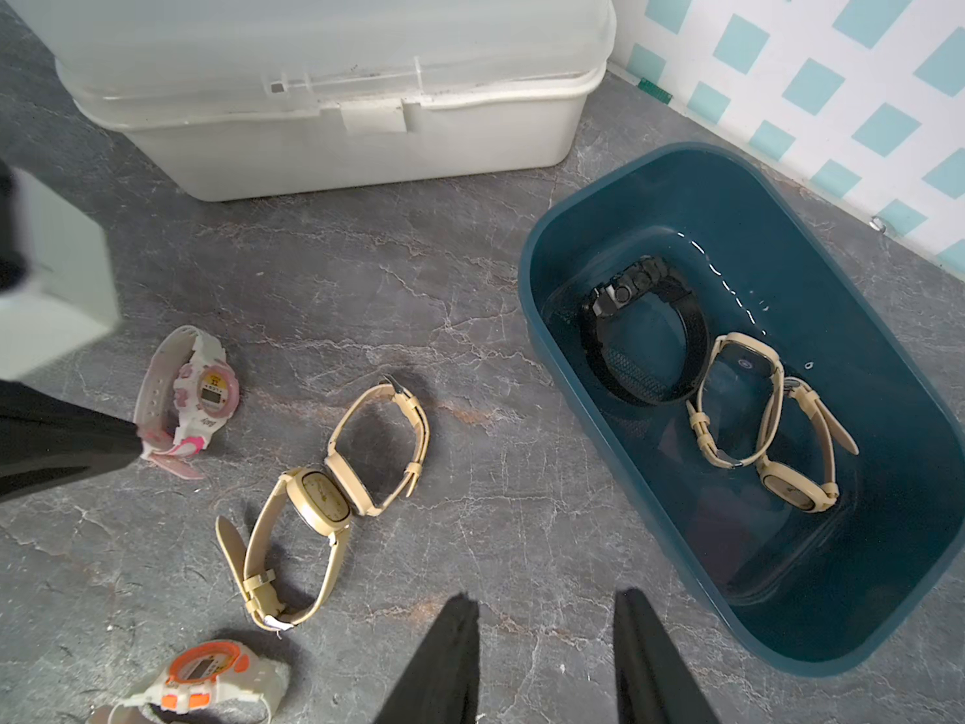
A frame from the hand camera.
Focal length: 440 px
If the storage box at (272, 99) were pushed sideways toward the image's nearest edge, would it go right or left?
Left.
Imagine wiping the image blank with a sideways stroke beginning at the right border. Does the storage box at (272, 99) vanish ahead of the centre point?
No.
